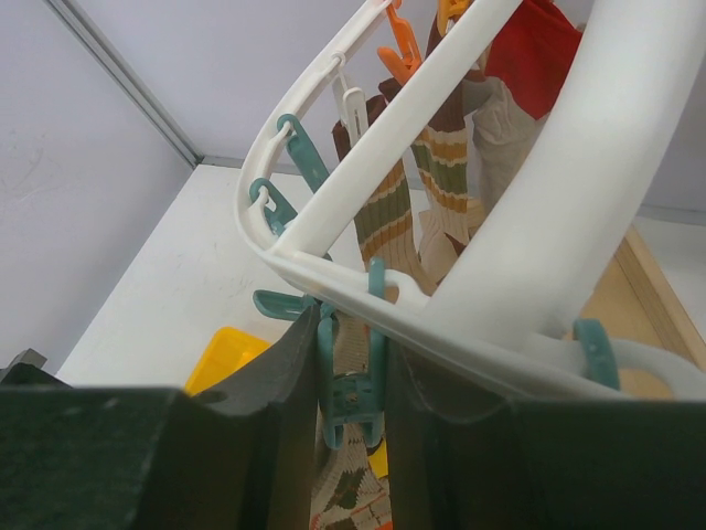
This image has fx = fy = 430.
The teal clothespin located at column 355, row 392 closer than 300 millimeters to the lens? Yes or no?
Yes.
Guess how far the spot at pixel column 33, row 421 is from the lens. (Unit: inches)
1.3 inches.
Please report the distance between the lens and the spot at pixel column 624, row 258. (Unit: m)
0.521 meters.
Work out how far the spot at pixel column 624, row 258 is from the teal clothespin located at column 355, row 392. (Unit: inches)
20.4 inches.
